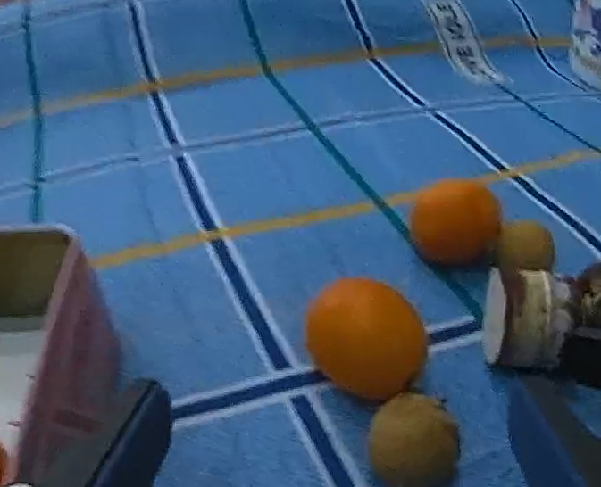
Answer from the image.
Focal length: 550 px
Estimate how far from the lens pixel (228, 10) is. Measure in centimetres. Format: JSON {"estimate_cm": 35.5}
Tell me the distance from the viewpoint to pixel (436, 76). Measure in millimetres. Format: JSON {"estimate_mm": 363}
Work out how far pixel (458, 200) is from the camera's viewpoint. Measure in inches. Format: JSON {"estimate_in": 8.1}
